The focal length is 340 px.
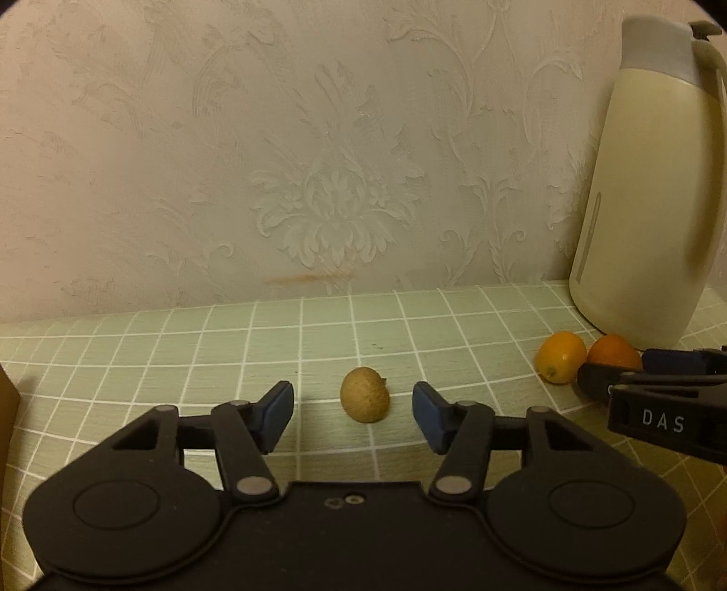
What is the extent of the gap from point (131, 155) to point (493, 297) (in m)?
0.322

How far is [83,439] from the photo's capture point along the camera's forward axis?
0.142 meters

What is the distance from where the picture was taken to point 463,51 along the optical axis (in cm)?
19.8

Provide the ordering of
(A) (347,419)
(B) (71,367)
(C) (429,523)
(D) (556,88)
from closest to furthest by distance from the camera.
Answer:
(C) (429,523) → (A) (347,419) → (B) (71,367) → (D) (556,88)

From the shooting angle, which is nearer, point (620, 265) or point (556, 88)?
point (620, 265)

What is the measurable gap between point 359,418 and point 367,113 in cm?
20.8

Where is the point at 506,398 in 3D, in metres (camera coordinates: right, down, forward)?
(0.085, 0.052, 0.173)

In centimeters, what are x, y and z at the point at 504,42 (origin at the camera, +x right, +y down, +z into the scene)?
(12.1, -21.4, 19.2)

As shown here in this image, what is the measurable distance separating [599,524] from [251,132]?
277 millimetres

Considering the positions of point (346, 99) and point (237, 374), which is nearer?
point (237, 374)

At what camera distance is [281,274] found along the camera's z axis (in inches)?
11.28

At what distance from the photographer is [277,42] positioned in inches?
7.30

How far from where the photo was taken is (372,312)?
0.247 m

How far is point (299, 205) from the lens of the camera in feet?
0.844

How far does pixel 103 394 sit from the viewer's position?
0.569 feet

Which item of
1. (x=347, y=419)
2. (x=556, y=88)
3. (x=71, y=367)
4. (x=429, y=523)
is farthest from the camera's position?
(x=556, y=88)

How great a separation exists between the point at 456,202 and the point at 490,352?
0.433 feet

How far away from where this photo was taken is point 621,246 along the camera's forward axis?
0.187 meters

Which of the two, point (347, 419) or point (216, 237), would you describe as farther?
point (216, 237)

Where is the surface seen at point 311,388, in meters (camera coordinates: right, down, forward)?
(-0.025, 0.046, 0.186)

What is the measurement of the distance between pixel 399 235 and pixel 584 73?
0.247 m

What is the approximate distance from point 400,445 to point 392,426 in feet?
0.041

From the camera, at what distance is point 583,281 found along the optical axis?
0.233 metres
